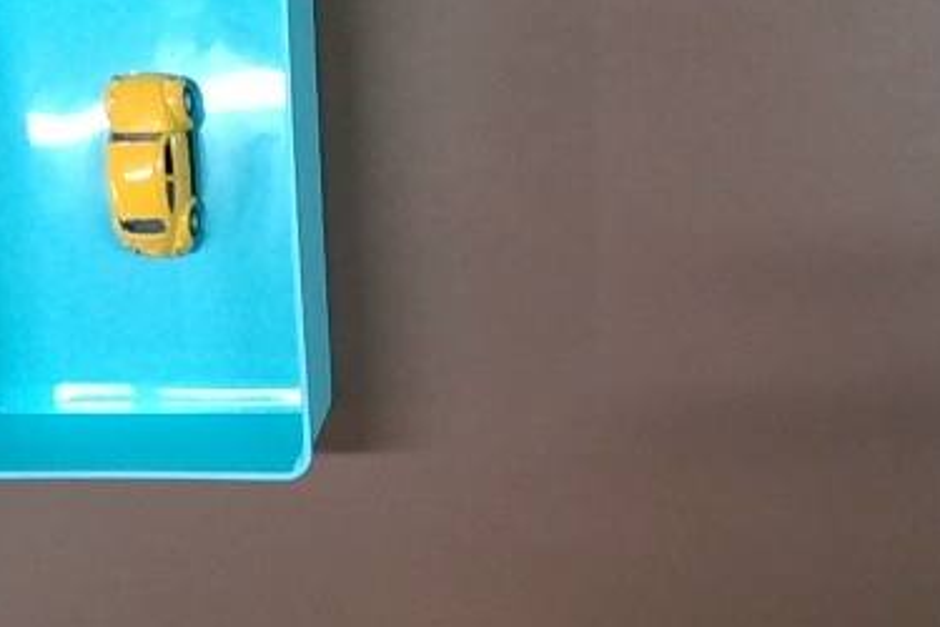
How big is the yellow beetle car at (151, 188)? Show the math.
True size ≈ 10.3 cm
Endpoints: (149, 73), (153, 254)
Apparent size = √((153 - 149)² + (254 - 73)²) = 181 px
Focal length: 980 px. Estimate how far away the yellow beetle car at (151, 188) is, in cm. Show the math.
Distance from the camera = focal length · true size / apparent size = 980 · 10.3 / 181 = 55.8 cm
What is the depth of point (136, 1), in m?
0.57
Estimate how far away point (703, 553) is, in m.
0.62
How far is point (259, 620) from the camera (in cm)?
64.1
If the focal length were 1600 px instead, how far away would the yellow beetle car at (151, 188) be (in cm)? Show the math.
Distance from the camera = focal length · true size / apparent size = 1600 · 10.3 / 181 = 91.0 cm
